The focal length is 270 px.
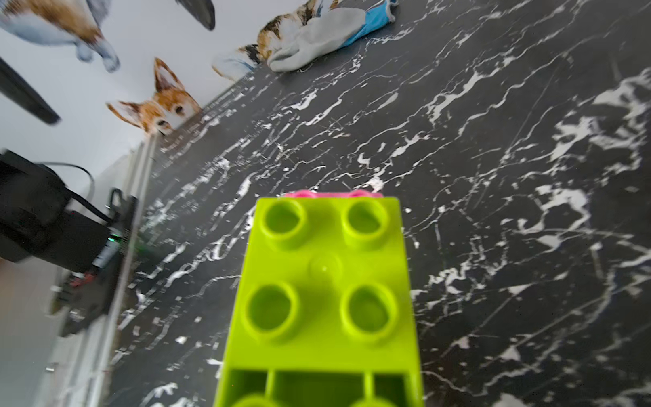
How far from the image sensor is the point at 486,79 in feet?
0.779

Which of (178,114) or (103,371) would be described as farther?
(178,114)

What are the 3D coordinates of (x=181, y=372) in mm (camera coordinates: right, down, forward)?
(-113, 125, 219)

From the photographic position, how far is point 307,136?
1.048 ft

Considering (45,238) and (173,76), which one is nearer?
(45,238)

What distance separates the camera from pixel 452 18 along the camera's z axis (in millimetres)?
314

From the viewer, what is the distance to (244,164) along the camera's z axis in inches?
13.81

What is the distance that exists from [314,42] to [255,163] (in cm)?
21.1

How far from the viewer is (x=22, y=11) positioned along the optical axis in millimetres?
447

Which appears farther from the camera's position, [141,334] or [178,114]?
[178,114]

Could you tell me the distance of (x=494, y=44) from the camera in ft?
0.843

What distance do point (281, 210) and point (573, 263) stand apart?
0.162 metres

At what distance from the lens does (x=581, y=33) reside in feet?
0.711

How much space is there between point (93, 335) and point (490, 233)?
1.294ft

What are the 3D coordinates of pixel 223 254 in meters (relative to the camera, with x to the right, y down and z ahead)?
(-0.101, 0.047, 0.274)

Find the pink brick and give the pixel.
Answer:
(337, 195)

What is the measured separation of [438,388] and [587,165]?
154mm

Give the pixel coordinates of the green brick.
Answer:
[320,296]

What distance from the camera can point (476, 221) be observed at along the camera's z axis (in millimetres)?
174
